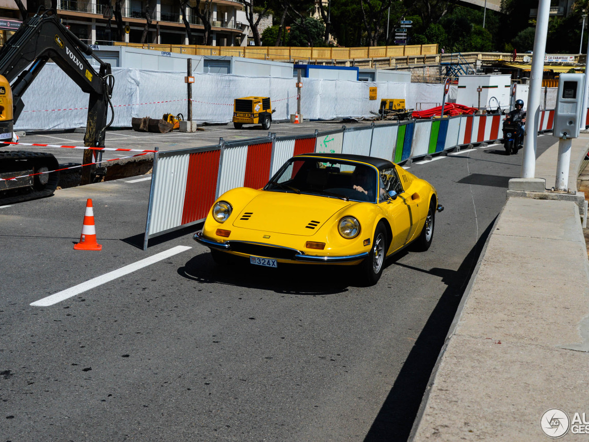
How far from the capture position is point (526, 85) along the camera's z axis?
2428 inches

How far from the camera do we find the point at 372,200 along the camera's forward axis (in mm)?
8164

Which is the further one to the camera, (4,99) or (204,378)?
(4,99)

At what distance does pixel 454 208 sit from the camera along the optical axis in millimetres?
13637

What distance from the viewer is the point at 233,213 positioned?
25.6 feet

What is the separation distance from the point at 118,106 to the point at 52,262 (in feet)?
80.5

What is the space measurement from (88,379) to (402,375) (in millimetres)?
2422

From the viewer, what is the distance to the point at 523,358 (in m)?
4.83

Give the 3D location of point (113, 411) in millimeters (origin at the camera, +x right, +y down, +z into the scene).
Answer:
(-1209, 1272, 4423)

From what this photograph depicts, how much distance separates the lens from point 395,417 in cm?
458

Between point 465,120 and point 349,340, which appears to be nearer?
point 349,340

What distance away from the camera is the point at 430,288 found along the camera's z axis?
7.88 meters

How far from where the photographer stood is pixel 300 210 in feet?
25.3

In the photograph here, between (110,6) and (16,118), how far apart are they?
202 feet

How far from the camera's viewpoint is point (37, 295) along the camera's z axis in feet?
22.3

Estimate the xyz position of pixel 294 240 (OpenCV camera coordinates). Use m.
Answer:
(0.00, 0.21, 7.22)

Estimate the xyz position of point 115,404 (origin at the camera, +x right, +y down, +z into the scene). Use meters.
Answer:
(-1.22, 1.25, 4.53)

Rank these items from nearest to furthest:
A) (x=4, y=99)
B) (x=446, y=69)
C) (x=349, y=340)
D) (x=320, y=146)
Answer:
(x=349, y=340) < (x=4, y=99) < (x=320, y=146) < (x=446, y=69)

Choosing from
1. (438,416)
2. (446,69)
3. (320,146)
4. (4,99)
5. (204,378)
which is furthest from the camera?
(446,69)

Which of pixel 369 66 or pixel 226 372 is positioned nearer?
pixel 226 372

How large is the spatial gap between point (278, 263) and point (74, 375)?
282cm

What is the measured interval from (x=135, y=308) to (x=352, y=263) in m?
2.37

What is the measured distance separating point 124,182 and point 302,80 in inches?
1310
